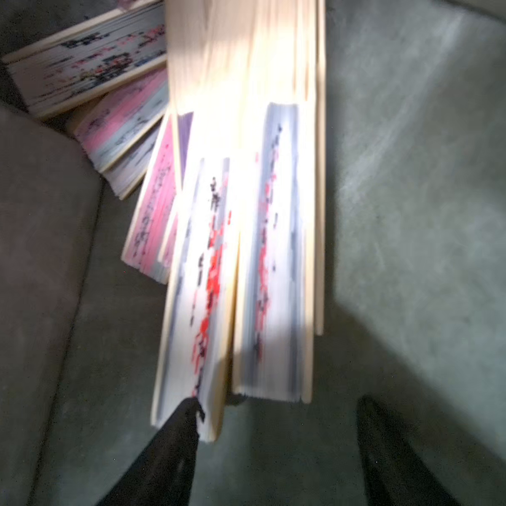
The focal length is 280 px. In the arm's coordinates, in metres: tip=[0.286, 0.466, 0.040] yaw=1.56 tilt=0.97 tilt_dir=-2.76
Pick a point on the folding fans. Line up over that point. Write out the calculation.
Folding fans: pixel (260, 262)
Spot straight below the gripper: (303, 408)
Error right in the picture: about 0.000 m
Error up in the picture: about 0.046 m
Picture right, in the arm's axes = (cos(yaw), sin(yaw)) = (cos(1.56), sin(1.56)) = (0.011, 1.000)
Picture up, in the arm's axes = (-sin(yaw), cos(yaw)) = (-1.000, 0.011)
Move = error right * picture right + error up * picture up = 0.000 * (0.011, 1.000) + 0.046 * (-1.000, 0.011) = (-0.046, 0.001) m
New position = tip + move = (0.286, 0.466) + (-0.046, 0.001) = (0.240, 0.467) m
Length of the move = sqrt((-0.046)^2 + 0.001^2) = 0.046 m
Lined up before moving (within 0.02 m)? 0.046 >= 0.02, so no
